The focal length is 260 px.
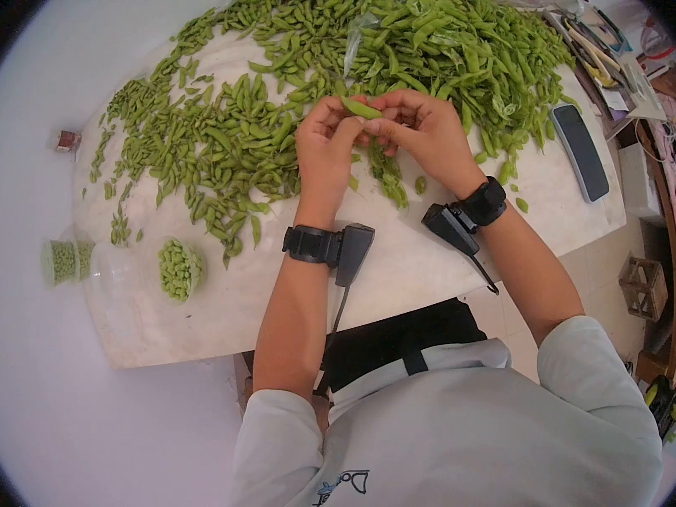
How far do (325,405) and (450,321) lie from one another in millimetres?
344

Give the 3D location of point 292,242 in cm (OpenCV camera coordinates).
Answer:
(-4.6, -1.2, 26.4)

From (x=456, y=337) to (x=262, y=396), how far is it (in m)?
0.327

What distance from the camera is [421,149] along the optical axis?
22.3 cm

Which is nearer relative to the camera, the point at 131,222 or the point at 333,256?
the point at 333,256

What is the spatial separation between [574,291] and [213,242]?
0.497 meters

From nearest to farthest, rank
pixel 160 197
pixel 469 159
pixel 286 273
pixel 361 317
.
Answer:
1. pixel 469 159
2. pixel 286 273
3. pixel 361 317
4. pixel 160 197

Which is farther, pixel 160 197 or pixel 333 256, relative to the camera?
pixel 160 197

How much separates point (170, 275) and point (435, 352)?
1.394 ft

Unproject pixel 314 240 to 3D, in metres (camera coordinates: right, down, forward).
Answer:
(-0.024, -0.013, 0.267)

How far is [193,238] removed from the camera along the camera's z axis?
35.3cm

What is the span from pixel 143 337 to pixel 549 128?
80.1 centimetres

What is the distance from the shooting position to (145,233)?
0.374m

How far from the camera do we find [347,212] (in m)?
0.315

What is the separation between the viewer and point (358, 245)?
28.5cm

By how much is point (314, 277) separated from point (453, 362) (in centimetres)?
25.3

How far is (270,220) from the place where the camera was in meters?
0.333

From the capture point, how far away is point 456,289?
0.303 m

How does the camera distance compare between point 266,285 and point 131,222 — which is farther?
point 131,222

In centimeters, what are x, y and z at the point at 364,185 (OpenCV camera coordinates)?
(3.2, -8.3, 30.9)

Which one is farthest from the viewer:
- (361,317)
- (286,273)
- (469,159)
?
(361,317)

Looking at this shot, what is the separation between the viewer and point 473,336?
16.62 inches

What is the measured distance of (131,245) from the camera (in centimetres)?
38.3
